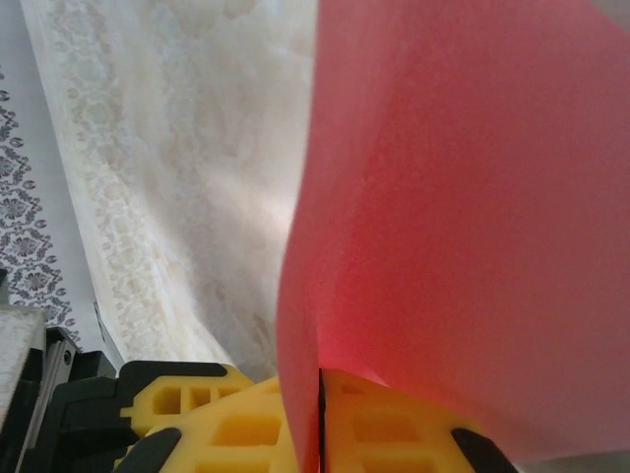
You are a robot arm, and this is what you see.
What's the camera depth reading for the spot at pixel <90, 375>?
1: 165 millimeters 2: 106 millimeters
1

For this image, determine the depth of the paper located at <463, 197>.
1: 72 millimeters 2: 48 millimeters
1

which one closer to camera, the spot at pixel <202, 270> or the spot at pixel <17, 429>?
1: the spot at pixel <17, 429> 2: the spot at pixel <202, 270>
1

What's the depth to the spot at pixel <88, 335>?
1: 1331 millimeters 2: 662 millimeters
2

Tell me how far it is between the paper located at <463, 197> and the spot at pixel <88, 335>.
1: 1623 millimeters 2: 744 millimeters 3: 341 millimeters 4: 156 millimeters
2

